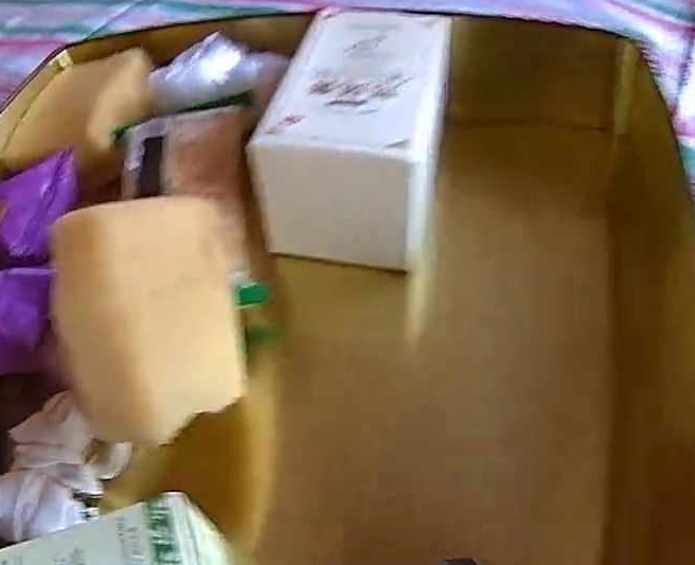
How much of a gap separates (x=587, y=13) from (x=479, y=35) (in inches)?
5.52

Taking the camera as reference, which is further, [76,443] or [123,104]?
[123,104]

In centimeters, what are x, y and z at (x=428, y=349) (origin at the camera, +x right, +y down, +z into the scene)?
(2.7, 2.1, 21.1)

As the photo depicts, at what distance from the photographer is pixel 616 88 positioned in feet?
0.83

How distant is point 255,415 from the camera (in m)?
0.20

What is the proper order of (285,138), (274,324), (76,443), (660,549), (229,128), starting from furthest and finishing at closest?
(229,128) → (274,324) → (285,138) → (76,443) → (660,549)

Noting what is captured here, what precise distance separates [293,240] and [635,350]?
0.402 feet

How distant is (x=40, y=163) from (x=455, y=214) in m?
0.17

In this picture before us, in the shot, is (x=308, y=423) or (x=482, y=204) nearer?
(x=308, y=423)

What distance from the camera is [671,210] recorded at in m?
0.19

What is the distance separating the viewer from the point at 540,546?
0.17 metres

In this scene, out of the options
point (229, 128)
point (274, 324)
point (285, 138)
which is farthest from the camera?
point (229, 128)

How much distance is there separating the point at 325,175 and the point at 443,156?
86 mm

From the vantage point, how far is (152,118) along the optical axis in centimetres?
27.2

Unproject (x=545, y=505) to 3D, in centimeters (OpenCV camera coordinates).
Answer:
(5.9, 6.1, 17.5)

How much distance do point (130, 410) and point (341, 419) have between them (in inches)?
2.98

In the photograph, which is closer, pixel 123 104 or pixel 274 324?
pixel 274 324

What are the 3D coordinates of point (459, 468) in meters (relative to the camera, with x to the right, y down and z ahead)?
(0.034, 0.053, 0.185)

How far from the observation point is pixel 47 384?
20.7 centimetres

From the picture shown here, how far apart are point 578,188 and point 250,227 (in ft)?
0.43

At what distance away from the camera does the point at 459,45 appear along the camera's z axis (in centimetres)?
26.2

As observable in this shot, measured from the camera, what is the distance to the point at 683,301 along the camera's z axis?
17.3 centimetres

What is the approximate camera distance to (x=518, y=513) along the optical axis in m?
0.17
